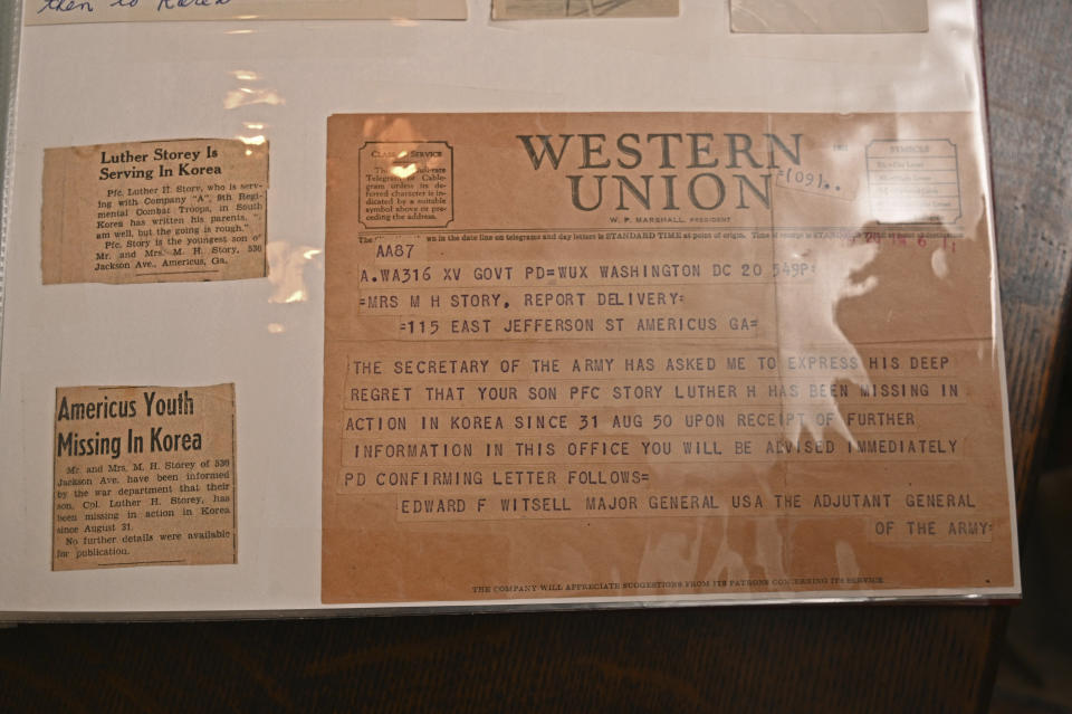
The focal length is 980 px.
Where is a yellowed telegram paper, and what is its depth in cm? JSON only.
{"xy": [662, 359], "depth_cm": 29.4}
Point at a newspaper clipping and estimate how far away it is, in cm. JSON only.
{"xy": [155, 212], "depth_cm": 29.8}
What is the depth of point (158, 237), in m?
0.30
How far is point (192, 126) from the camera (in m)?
0.30
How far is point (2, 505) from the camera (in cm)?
29.1
